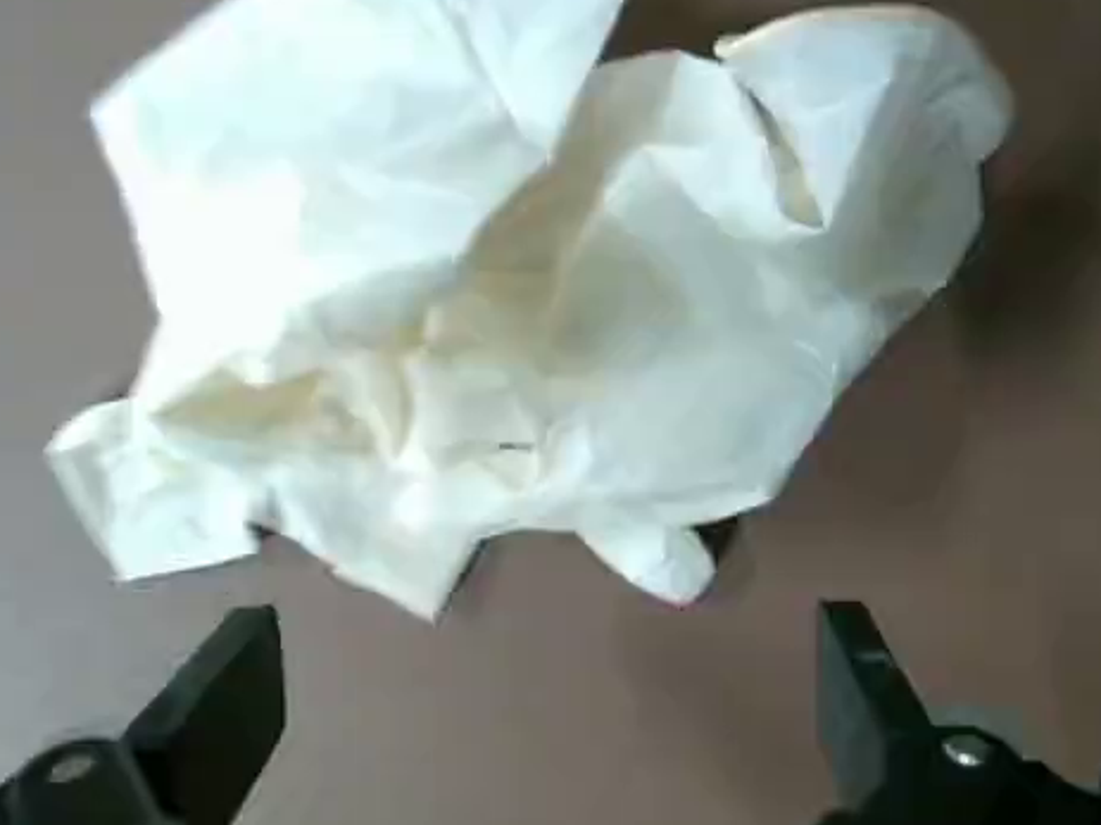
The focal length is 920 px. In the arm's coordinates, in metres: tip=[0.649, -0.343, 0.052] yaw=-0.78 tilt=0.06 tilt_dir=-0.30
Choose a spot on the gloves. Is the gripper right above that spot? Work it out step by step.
Gloves: pixel (533, 312)
Where the gripper would land: (557, 541)
Offset right in the image ≈ -0.004 m
Offset up in the image ≈ 0.050 m
Image right, in the arm's axes = (cos(yaw), sin(yaw)) = (cos(-0.78), sin(-0.78)) = (0.711, -0.703)
Image up, in the arm's axes = (-sin(yaw), cos(yaw)) = (0.703, 0.711)
Move = offset right × image right + offset up × image up = -0.004 × (0.711, -0.703) + 0.050 × (0.703, 0.711) = (0.032, 0.038) m
Target = tip + move = (0.649, -0.343) + (0.032, 0.038) = (0.681, -0.305) m
Length of the move = √(0.032² + 0.038²) = 0.050 m
Lined up (within 0.02 m)? 0.050 ≥ 0.02, so no
